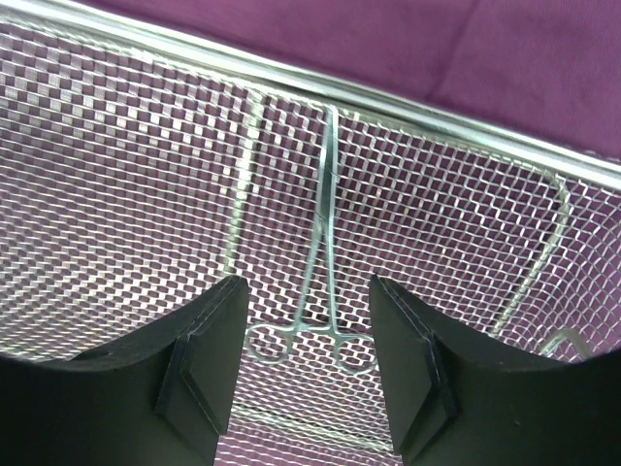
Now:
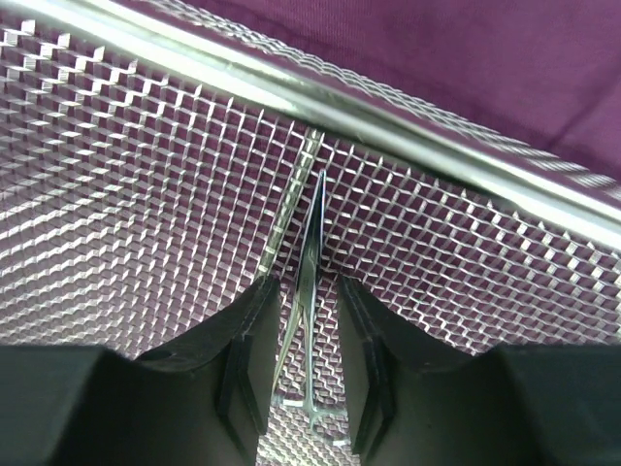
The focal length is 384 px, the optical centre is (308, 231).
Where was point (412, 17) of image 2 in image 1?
[303, 29]
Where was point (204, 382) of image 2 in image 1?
on the gripper
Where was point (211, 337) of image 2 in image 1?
on the gripper
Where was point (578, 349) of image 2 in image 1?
on the gripper
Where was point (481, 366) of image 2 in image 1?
on the gripper
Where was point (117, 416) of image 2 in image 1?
on the gripper
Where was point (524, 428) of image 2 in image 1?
on the gripper
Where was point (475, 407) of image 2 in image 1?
on the gripper
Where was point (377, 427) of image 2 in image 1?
on the gripper
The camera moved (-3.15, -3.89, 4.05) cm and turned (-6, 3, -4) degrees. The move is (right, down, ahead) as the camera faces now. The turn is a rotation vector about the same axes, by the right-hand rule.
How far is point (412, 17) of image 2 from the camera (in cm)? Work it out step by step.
Match in image 1: (303, 29)
Lens distortion: small
With the camera's turn undone = (303, 29) rotated by (6, -3, 4) degrees = (298, -26)
Shift in x = 298 - 412 = -114 px
Pixels from centre = 298 - 308 = -10 px
Depth = (focal length × move right - pixels from centre × move ahead) / shift = (384 × (-3.15) - (-10) × 4.05) / (-114) = (-1209.6 - (-40.5)) / (-114) = -1169.1 / (-114) = 10.3 cm
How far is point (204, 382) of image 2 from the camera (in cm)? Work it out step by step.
Match in image 1: it moves with the camera, so can't triangulate
Estimated depth ≈ 5.0 cm
